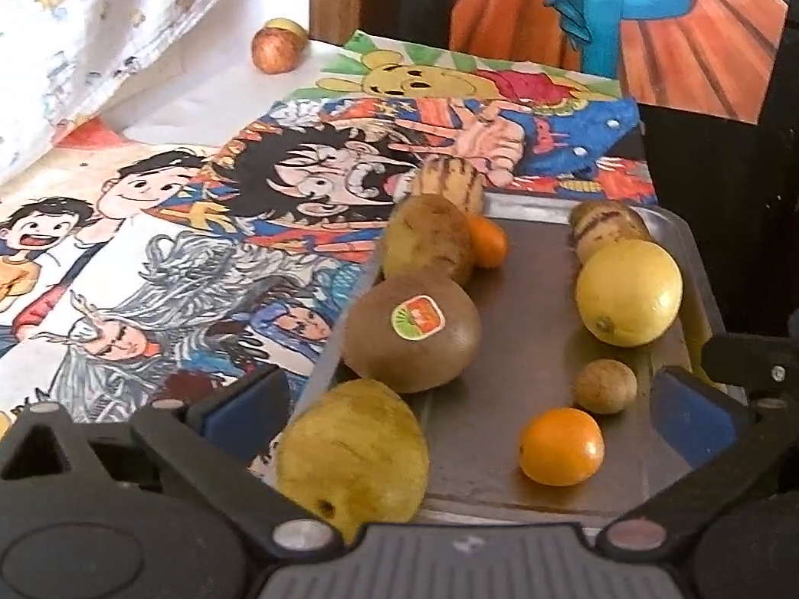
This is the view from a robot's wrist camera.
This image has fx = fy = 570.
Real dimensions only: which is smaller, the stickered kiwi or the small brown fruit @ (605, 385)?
the small brown fruit
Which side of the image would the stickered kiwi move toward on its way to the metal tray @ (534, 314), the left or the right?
right
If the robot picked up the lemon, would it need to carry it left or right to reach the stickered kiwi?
left
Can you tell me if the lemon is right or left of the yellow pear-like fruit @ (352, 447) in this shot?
right
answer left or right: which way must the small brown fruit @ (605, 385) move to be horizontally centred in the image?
left
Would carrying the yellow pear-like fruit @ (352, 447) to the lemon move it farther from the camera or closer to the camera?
farther
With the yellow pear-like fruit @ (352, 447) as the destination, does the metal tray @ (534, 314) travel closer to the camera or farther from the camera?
closer
